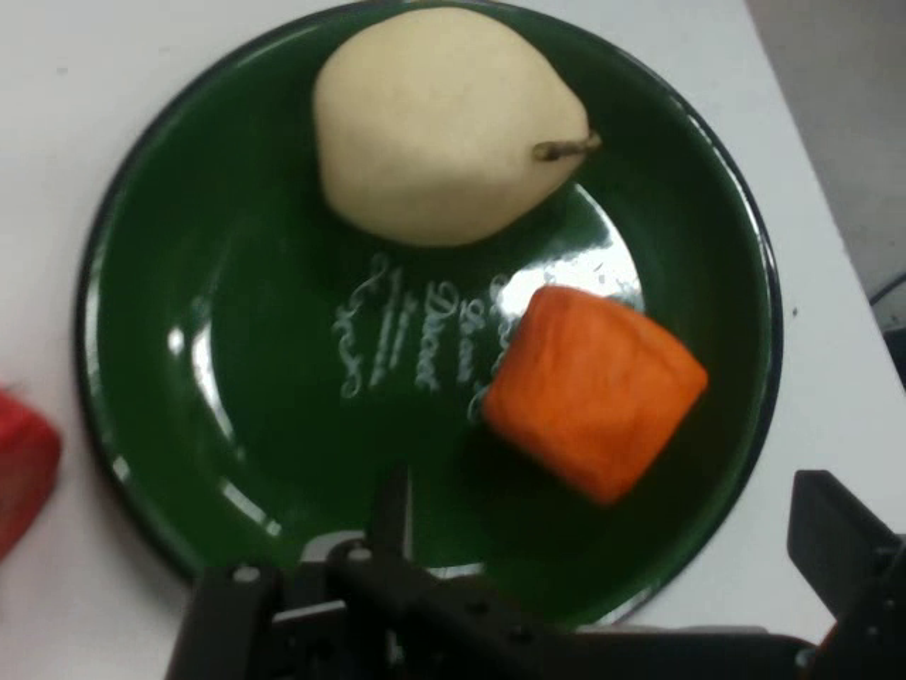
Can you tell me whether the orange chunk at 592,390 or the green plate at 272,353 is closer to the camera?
orange chunk
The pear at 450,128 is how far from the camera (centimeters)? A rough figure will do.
27
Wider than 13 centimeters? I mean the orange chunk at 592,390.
No.
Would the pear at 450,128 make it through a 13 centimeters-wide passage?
Yes.
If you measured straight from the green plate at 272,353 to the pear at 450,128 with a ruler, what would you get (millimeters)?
102
